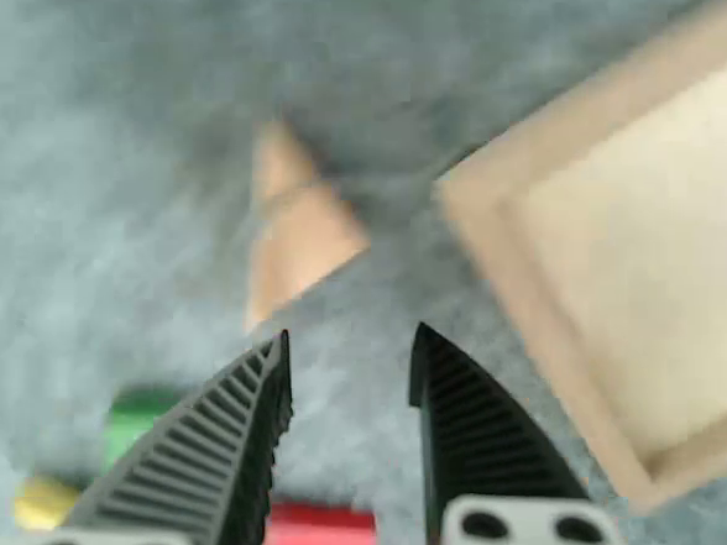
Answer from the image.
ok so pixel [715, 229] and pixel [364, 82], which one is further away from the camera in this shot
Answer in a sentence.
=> That's pixel [715, 229].
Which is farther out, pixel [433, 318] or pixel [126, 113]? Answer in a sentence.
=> Pixel [433, 318] lies farther out.
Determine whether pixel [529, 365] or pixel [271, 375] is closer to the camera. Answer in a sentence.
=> The nearer one is pixel [271, 375].
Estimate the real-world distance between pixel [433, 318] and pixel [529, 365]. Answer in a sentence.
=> It comes to 3.1 cm.
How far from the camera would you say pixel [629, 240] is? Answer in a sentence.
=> I'd estimate 13.8 cm.
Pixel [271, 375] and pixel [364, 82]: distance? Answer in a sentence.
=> The distance is about 6.4 cm.
